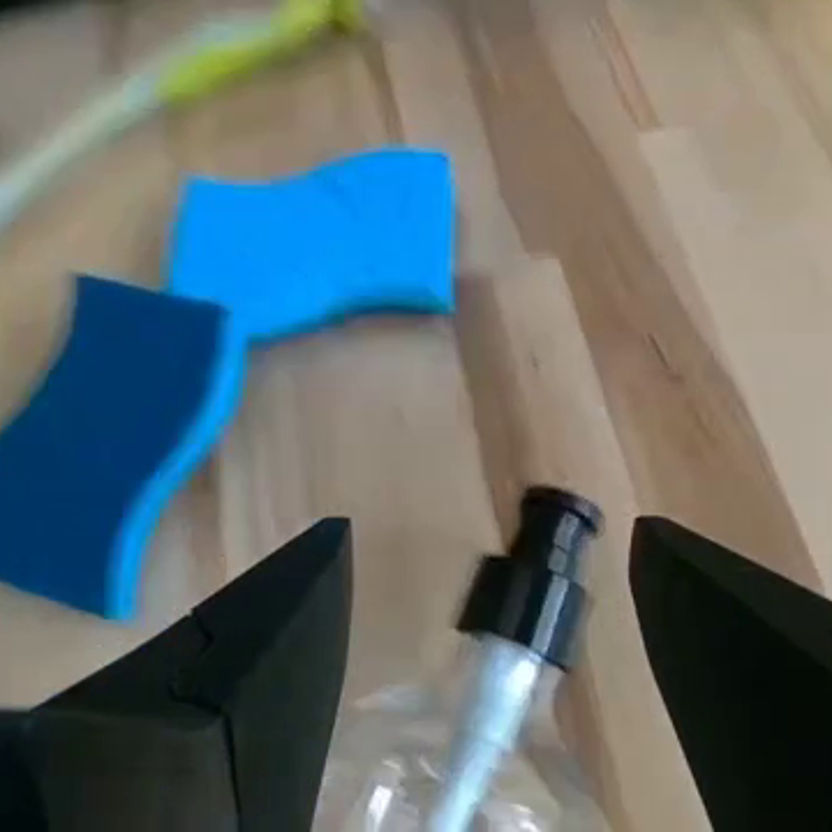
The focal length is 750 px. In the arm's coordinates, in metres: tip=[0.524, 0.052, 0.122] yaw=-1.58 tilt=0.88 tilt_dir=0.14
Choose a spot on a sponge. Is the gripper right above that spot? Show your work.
Sponge: at (107, 440)
Spot straight below the gripper: (535, 648)
Error right in the picture ≈ -0.135 m
Error up in the picture ≈ 0.074 m
Picture right, in the arm's axes = (cos(yaw), sin(yaw)) = (cos(-1.58), sin(-1.58)) = (-0.009, -1.000)
Picture up, in the arm's axes = (-sin(yaw), cos(yaw)) = (1.000, -0.009)
Move = error right × picture right + error up × picture up = -0.135 × (-0.009, -1.000) + 0.074 × (1.000, -0.009) = (0.075, 0.134) m
New position = tip + move = (0.524, 0.052) + (0.075, 0.134) = (0.599, 0.186) m
Length of the move = √(0.075² + 0.134²) = 0.154 m
Lined up (within 0.02 m)? 0.154 ≥ 0.02, so no
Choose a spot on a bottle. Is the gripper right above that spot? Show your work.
Bottle: at (451, 763)
Spot straight below the gripper: (535, 648)
Error right in the picture ≈ -0.021 m
Error up in the picture ≈ -0.023 m
Picture right, in the arm's axes = (cos(yaw), sin(yaw)) = (cos(-1.58), sin(-1.58)) = (-0.009, -1.000)
Picture up, in the arm's axes = (-sin(yaw), cos(yaw)) = (1.000, -0.009)
Move = error right × picture right + error up × picture up = -0.021 × (-0.009, -1.000) + (-0.023) × (1.000, -0.009) = (-0.023, 0.021) m
New position = tip + move = (0.524, 0.052) + (-0.023, 0.021) = (0.501, 0.073) m
Length of the move = √((-0.023)² + 0.021²) = 0.031 m
Lined up (within 0.02 m)? 0.031 ≥ 0.02, so no
